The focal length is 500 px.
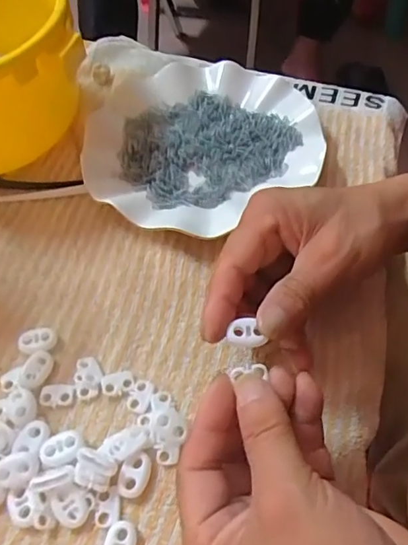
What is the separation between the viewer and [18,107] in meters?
0.346

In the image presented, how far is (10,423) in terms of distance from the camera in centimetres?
30.1

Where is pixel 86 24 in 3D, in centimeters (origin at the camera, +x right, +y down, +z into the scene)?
(-28.7, -62.0, 123.1)

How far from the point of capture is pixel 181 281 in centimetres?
34.3

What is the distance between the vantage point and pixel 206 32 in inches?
52.63

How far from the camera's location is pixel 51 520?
27.5 centimetres

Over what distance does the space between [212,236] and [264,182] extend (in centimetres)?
7.2

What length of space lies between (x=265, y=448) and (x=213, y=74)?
330 mm

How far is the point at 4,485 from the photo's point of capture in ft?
0.915

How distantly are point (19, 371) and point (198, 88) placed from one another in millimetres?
268

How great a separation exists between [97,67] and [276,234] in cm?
28.5

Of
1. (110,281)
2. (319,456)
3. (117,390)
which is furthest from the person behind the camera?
(110,281)

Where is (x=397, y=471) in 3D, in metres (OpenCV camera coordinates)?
(0.143, 0.143, 0.371)

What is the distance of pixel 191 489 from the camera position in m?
0.234

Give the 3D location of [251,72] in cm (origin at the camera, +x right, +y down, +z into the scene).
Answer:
(4.3, -17.9, 42.8)

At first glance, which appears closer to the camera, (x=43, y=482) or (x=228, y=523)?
(x=228, y=523)

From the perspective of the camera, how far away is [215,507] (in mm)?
230

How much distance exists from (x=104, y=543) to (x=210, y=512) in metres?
0.071

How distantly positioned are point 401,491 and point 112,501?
0.689 feet

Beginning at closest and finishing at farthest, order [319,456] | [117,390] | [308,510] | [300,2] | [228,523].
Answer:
[308,510], [228,523], [319,456], [117,390], [300,2]

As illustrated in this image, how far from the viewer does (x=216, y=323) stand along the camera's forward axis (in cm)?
26.9

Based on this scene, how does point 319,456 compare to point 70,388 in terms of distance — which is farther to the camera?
point 70,388

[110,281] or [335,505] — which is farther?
[110,281]
